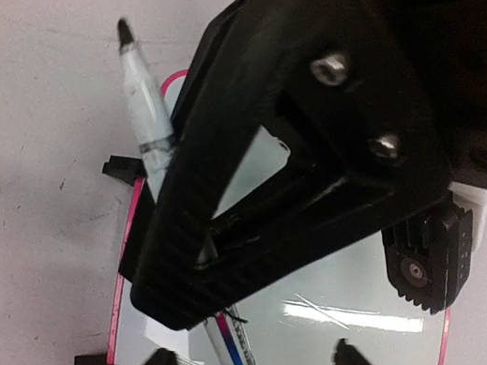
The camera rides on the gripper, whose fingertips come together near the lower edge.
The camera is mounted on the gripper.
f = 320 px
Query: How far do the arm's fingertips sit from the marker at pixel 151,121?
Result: approximately 0.078 m
